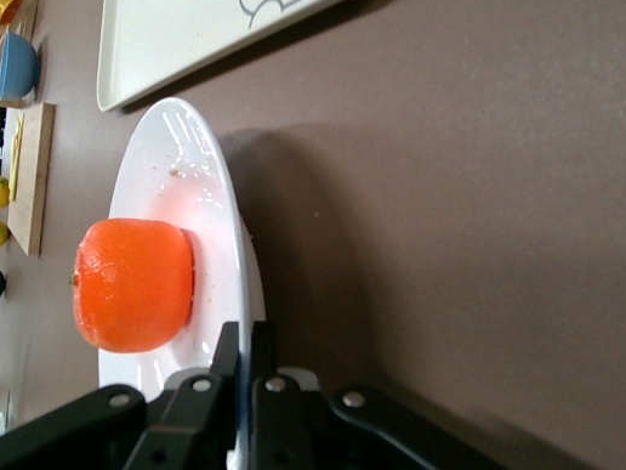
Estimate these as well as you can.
Operator: Quick check: width of the orange at (132, 281)?
Robot: 5.8 cm.
Operator: Estimate the true distance between the orange at (132, 281) and the white plate at (174, 179).
Robot: 6.5 cm.
Operator: What's the depth to the white plate at (174, 179)?
Robot: 26.7 cm.
